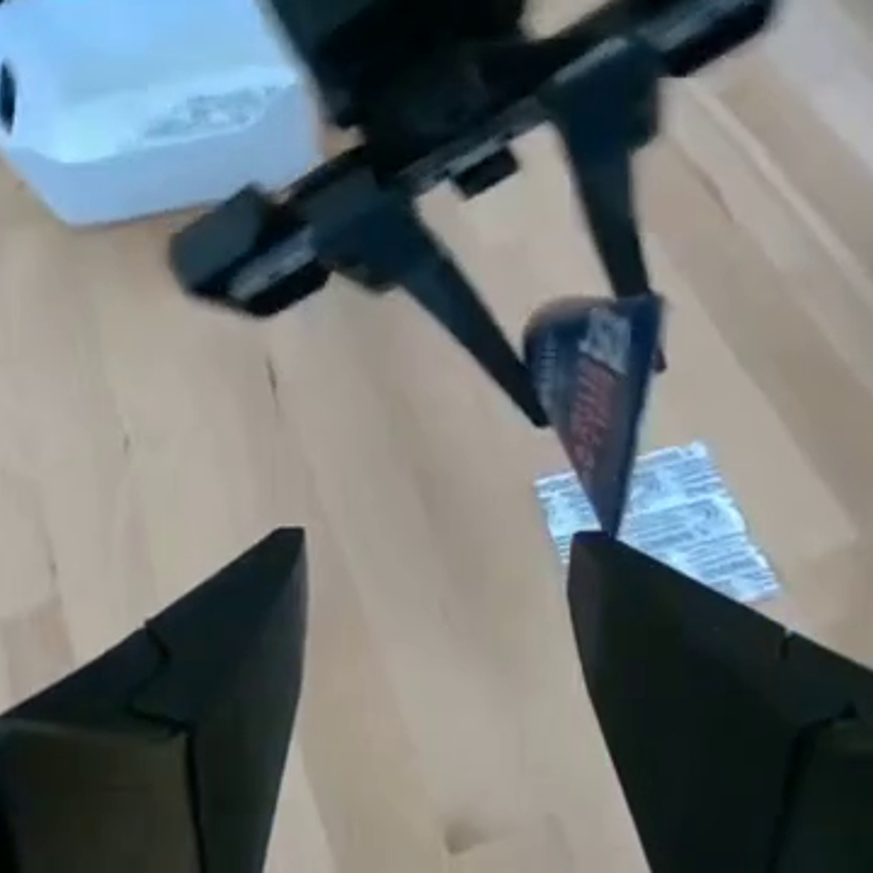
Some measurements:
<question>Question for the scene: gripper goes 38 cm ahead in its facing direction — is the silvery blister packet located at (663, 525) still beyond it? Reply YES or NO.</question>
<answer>NO</answer>
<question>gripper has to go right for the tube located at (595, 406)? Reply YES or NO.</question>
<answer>YES</answer>
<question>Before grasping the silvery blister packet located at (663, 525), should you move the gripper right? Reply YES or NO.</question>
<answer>YES</answer>
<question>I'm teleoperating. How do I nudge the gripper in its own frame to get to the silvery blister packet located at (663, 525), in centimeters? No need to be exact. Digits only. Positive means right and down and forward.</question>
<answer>13, 12, 25</answer>
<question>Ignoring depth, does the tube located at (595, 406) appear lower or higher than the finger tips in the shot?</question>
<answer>higher</answer>
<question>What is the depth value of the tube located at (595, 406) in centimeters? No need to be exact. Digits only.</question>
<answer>15</answer>
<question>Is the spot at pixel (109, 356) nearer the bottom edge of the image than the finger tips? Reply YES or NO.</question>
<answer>NO</answer>
